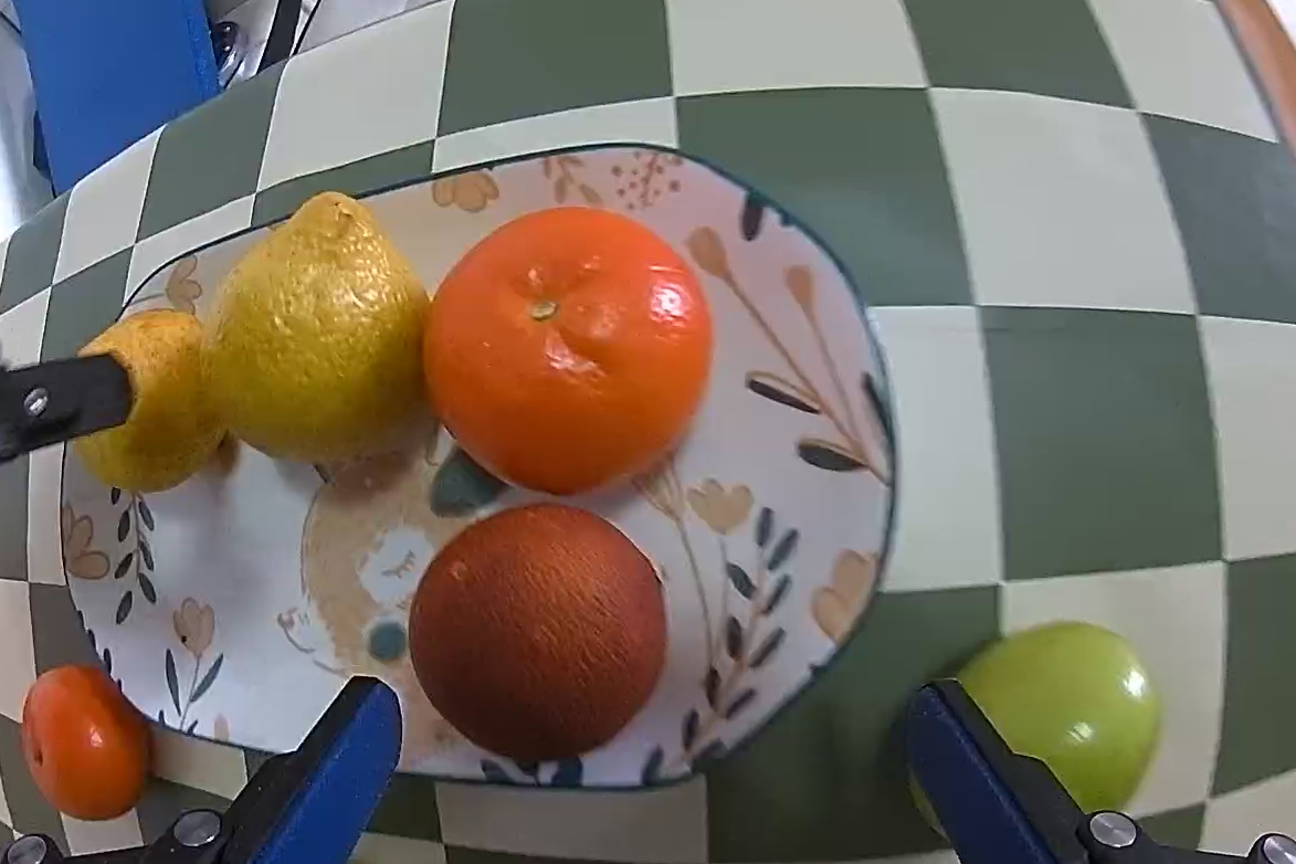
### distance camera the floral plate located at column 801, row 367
That's 15.5 cm.

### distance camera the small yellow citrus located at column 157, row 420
That's 15.0 cm.

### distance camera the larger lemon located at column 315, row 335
That's 13.2 cm.

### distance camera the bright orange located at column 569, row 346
That's 12.3 cm.

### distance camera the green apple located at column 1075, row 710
That's 11.4 cm.

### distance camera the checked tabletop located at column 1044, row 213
That's 16.2 cm.

